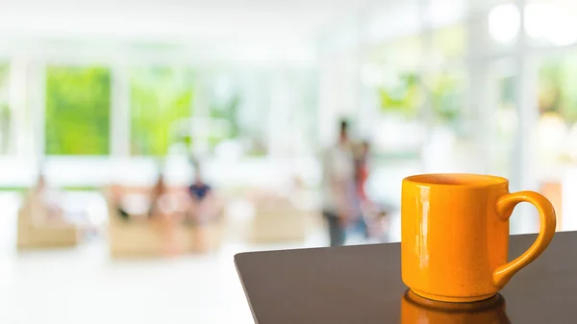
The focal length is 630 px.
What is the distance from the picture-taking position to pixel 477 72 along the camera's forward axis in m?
5.16

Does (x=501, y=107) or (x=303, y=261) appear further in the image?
(x=501, y=107)

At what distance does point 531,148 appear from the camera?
4.48 metres

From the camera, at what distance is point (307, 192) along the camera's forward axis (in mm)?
9453

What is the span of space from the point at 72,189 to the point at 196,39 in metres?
3.33

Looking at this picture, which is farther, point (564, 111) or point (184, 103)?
point (184, 103)

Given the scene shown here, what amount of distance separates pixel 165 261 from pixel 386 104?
3055 millimetres

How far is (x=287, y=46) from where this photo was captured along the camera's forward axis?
1123 cm

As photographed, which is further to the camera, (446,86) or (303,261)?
(446,86)

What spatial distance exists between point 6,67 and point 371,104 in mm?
6446

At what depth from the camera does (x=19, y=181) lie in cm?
1059

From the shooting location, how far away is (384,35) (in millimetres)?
7176

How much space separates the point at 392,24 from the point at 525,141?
2796mm

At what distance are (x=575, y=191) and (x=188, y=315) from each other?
278 cm

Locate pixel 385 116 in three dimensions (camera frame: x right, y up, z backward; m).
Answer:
(1.13, 0.53, -7.32)

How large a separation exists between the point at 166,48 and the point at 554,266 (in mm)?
10571

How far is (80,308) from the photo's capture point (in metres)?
4.63

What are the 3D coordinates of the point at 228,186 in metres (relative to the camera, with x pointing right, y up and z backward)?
(-1.03, -0.43, -10.80)

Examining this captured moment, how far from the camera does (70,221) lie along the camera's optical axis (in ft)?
23.1

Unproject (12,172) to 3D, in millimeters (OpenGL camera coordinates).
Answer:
(-4646, -178, -10602)

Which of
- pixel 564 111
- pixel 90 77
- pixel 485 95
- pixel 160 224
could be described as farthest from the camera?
pixel 90 77

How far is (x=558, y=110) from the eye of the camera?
433 centimetres

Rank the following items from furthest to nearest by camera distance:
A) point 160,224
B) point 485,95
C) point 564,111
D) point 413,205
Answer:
point 160,224
point 485,95
point 564,111
point 413,205
